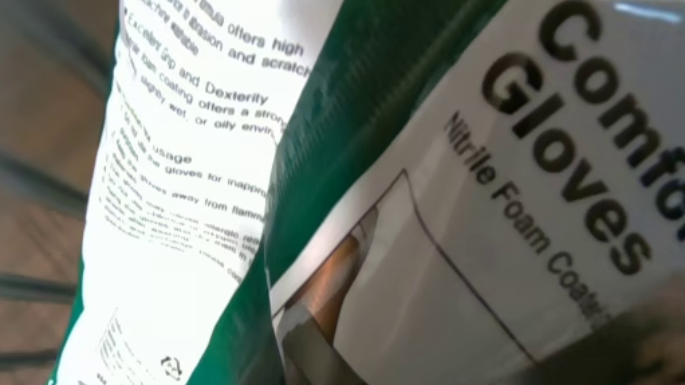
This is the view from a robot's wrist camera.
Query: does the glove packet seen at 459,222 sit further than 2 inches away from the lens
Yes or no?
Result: yes
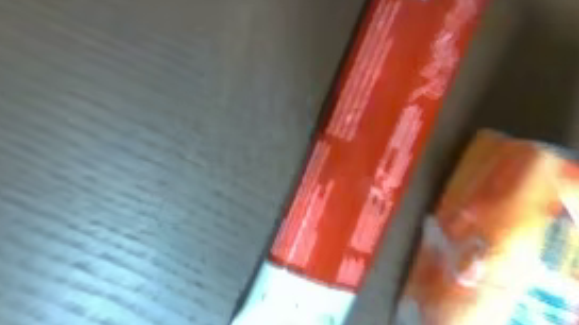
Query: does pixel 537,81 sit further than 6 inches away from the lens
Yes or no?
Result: yes
